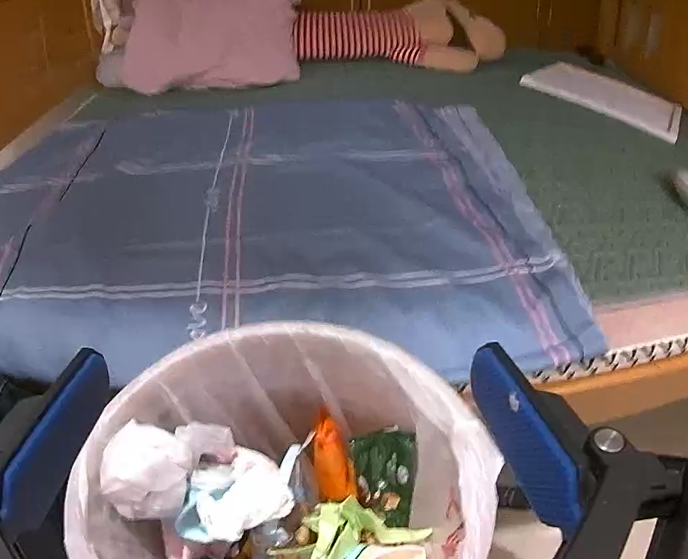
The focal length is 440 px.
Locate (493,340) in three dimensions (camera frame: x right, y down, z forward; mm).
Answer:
(156, 66, 436)

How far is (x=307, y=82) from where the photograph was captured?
1035 millimetres

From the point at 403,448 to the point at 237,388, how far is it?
14.5 centimetres

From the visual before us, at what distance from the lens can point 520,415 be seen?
9.3cm

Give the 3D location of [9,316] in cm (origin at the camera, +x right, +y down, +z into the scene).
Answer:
(-40.1, 5.9, 41.8)

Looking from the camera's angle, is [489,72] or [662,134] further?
[489,72]

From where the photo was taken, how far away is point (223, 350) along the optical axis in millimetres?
339

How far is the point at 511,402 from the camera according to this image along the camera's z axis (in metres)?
0.10

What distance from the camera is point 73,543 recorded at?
206mm

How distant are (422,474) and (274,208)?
41.6cm

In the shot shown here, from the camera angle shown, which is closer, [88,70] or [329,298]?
[329,298]

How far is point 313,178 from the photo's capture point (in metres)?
0.66

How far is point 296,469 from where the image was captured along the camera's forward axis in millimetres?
348

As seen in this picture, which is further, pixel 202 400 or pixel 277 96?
pixel 277 96

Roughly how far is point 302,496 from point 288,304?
204 mm

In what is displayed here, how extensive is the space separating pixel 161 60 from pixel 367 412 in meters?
1.05

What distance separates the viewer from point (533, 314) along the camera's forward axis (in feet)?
1.50

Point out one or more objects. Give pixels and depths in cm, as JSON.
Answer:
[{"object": "thin plastic bag", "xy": [470, 476], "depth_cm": 24.5}, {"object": "crumpled white tissue", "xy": [242, 490], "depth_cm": 28.8}]
